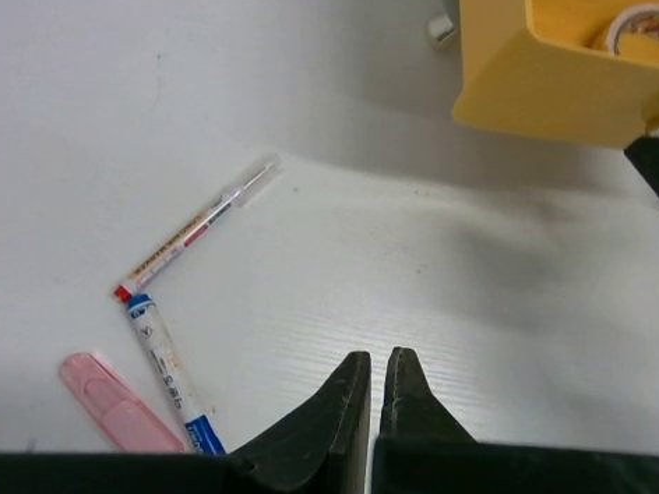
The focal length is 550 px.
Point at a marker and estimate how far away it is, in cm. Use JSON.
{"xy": [236, 194], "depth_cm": 35.4}
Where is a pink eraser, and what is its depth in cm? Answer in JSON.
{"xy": [117, 410], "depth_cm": 30.5}
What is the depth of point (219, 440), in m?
0.323
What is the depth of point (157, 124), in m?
0.348
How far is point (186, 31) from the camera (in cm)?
36.4
